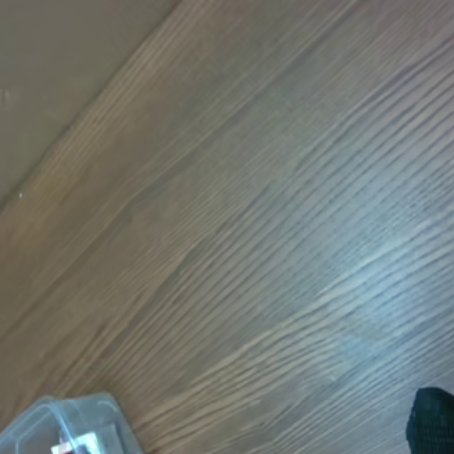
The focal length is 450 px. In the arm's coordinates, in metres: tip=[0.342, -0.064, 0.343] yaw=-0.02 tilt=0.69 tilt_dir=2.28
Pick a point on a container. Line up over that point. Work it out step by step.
Container: pixel (79, 432)
Where the gripper would land: (381, 311)
Offset right in the picture: about -0.279 m
Offset up in the picture: about -0.133 m
Picture right, in the arm's axes = (cos(yaw), sin(yaw)) = (cos(-0.02), sin(-0.02)) = (1.000, -0.020)
Picture up, in the arm's axes = (-sin(yaw), cos(yaw)) = (0.020, 1.000)
Move = offset right * picture right + offset up * picture up = -0.279 * (1.000, -0.020) + (-0.133) * (0.020, 1.000) = (-0.282, -0.127) m
New position = tip + move = (0.342, -0.064) + (-0.282, -0.127) = (0.060, -0.191) m
Distance to move = sqrt((-0.282)^2 + (-0.127)^2) = 0.309 m
Lined up to begin with (within 0.02 m)? 0.309 >= 0.02, so no
